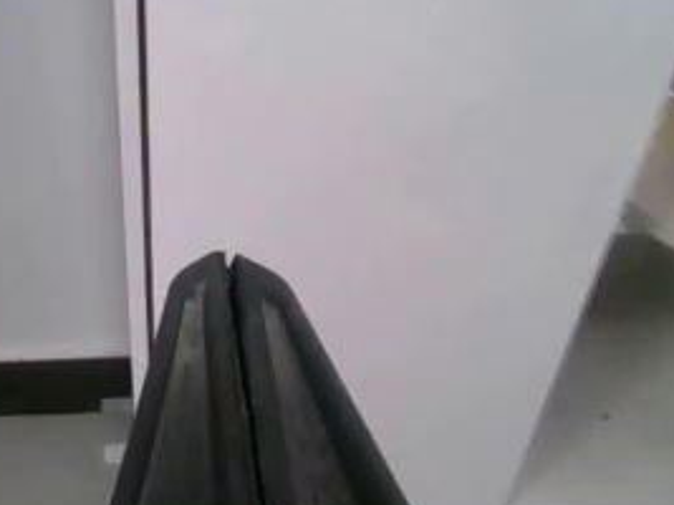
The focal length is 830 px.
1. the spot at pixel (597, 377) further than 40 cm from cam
yep
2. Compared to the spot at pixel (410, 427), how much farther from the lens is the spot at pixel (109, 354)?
approx. 26 cm
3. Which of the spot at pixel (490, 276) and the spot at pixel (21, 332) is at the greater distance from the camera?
the spot at pixel (21, 332)
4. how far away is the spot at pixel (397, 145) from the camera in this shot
approx. 42 cm
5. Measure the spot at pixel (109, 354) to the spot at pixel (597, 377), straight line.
approx. 44 cm
